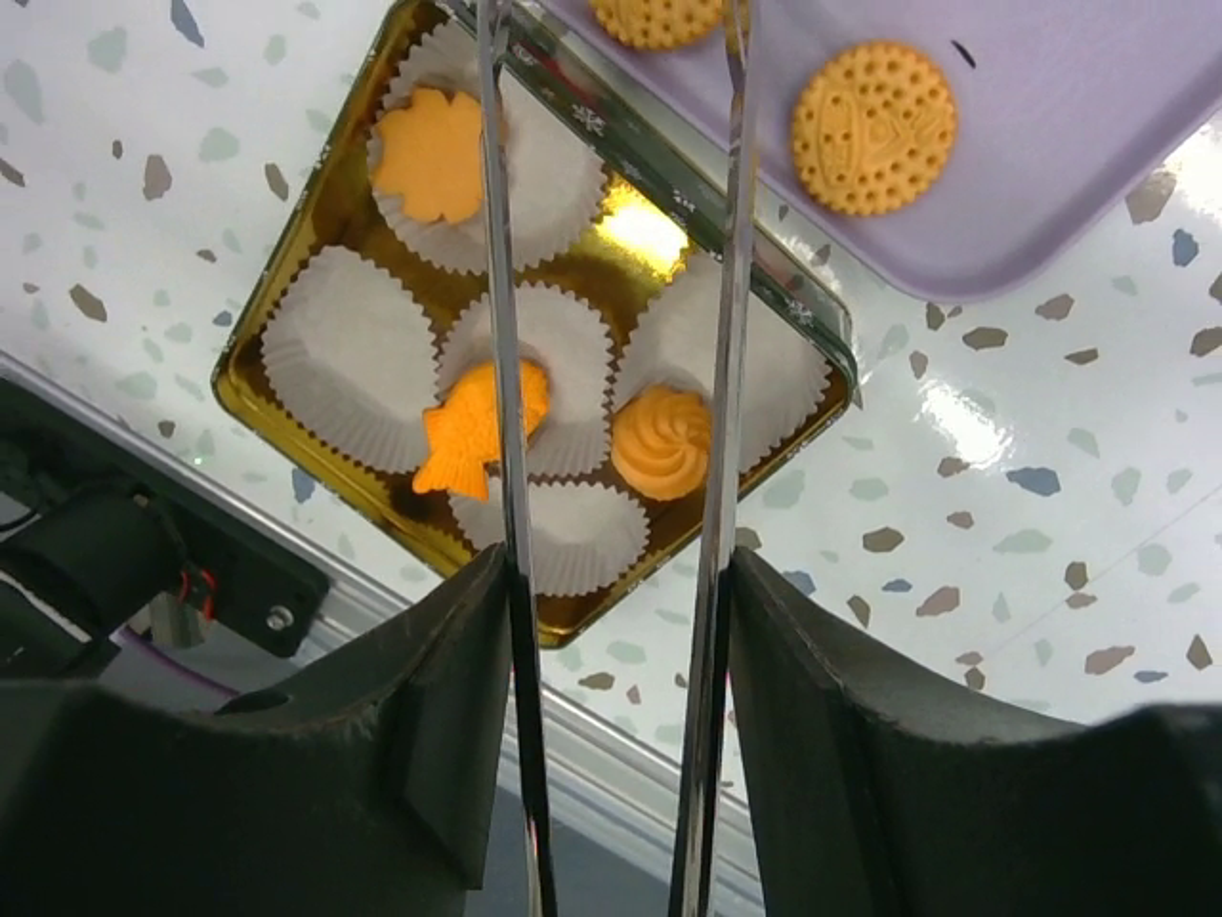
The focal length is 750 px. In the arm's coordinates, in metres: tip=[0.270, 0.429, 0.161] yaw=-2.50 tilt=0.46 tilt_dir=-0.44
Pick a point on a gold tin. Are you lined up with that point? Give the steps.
Gold tin: pixel (634, 249)
Spot straight below the gripper: (705, 356)
Gap right in the picture ≈ -0.023 m
Gap up in the picture ≈ 0.037 m
Picture right, in the arm's axes = (cos(yaw), sin(yaw)) = (cos(-2.50), sin(-2.50)) = (-0.801, -0.598)
Picture up, in the arm's axes = (-sin(yaw), cos(yaw)) = (0.598, -0.801)
Move = gap right * picture right + gap up * picture up = -0.023 * (-0.801, -0.598) + 0.037 * (0.598, -0.801) = (0.041, -0.016) m
Goal = tip + move = (0.270, 0.429) + (0.041, -0.016) = (0.311, 0.413) m
Length of the move = sqrt(0.041^2 + (-0.016)^2) = 0.044 m
Lined up (within 0.02 m)? 0.044 >= 0.02, so no
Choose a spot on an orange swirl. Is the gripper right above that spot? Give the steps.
Orange swirl: pixel (663, 430)
Spot straight below the gripper: (705, 356)
Gap right in the picture ≈ -0.012 m
Gap up in the picture ≈ -0.025 m
Picture right, in the arm's axes = (cos(yaw), sin(yaw)) = (cos(-2.50), sin(-2.50)) = (-0.801, -0.598)
Picture up, in the arm's axes = (-sin(yaw), cos(yaw)) = (0.598, -0.801)
Move = gap right * picture right + gap up * picture up = -0.012 * (-0.801, -0.598) + (-0.025) * (0.598, -0.801) = (-0.005, 0.027) m
Goal = tip + move = (0.270, 0.429) + (-0.005, 0.027) = (0.265, 0.456) m
Length of the move = sqrt((-0.005)^2 + 0.027^2) = 0.027 m
Lined up (within 0.02 m)? 0.027 >= 0.02, so no
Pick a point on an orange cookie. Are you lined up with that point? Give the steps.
Orange cookie: pixel (875, 119)
Spot straight below the gripper: (705, 356)
Gap right in the picture ≈ 0.047 m
Gap up in the picture ≈ 0.076 m
Picture right, in the arm's axes = (cos(yaw), sin(yaw)) = (cos(-2.50), sin(-2.50)) = (-0.801, -0.598)
Picture up, in the arm's axes = (-sin(yaw), cos(yaw)) = (0.598, -0.801)
Move = gap right * picture right + gap up * picture up = 0.047 * (-0.801, -0.598) + 0.076 * (0.598, -0.801) = (0.008, -0.089) m
Goal = tip + move = (0.270, 0.429) + (0.008, -0.089) = (0.278, 0.340) m
Length of the move = sqrt(0.008^2 + (-0.089)^2) = 0.089 m
Lined up (within 0.02 m)? 0.089 >= 0.02, so no
